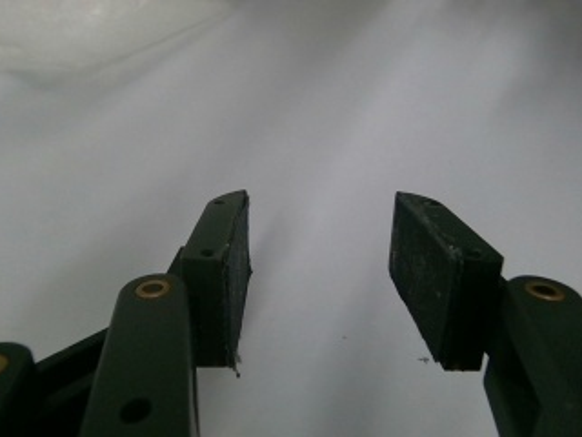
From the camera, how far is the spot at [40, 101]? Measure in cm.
Estimated at 14.1 centimeters.
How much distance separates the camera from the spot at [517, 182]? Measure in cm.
That's 19.1 centimeters.
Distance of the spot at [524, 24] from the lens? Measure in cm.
About 23.5 centimeters.
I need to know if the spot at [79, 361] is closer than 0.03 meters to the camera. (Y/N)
N
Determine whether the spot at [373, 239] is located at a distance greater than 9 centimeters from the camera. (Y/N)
Y
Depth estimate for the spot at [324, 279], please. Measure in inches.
5.8 inches.
